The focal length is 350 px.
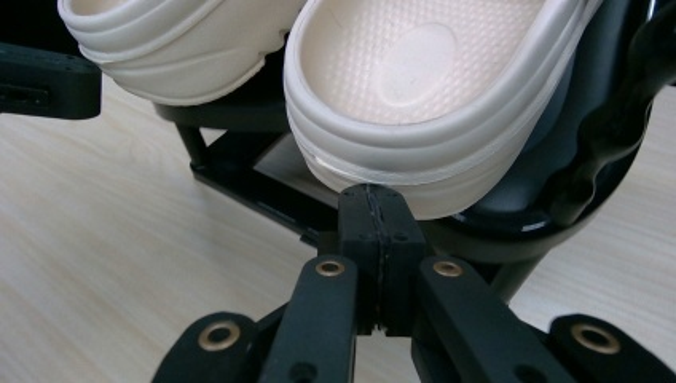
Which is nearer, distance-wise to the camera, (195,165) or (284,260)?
(284,260)

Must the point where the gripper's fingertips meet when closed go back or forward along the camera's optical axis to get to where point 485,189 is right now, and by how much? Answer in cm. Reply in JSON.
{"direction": "forward", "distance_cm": 2.4}

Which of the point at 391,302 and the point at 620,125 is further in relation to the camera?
the point at 620,125

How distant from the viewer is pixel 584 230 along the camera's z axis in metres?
0.255

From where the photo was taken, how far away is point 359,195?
3.96 inches

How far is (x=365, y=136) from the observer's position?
97 millimetres

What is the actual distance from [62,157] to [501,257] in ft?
1.287

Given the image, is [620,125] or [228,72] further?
[228,72]

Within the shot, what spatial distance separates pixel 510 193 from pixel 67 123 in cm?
43.6

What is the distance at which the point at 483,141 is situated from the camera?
92mm

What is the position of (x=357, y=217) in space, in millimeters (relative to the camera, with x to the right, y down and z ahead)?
(5, 7, 87)

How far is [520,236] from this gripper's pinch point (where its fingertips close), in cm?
6.9

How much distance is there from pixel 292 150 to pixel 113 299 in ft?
0.593

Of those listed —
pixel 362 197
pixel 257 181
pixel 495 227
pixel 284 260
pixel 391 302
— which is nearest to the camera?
pixel 391 302

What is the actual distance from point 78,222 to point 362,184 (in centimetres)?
27.8

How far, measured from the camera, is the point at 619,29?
15.9 centimetres

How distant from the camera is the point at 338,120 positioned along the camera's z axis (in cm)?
10.0

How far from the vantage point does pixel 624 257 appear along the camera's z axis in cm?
24.0

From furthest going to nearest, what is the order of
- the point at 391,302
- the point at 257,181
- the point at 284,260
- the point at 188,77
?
the point at 257,181 > the point at 284,260 > the point at 188,77 > the point at 391,302

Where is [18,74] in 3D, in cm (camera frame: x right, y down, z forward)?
(-12.5, -4.6, 13.6)

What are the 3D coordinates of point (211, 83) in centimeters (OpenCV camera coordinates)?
(-6.0, -5.1, 16.4)

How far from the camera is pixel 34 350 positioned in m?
0.216

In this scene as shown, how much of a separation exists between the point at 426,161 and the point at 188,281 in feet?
0.680

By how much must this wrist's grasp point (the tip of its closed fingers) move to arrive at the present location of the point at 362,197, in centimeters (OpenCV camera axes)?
(-0.2, -0.5, -1.3)

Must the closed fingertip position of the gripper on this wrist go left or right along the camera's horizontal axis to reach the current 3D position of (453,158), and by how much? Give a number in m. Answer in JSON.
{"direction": "right", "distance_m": 0.023}

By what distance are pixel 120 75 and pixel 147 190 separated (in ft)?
0.556

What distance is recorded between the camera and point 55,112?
0.489ft
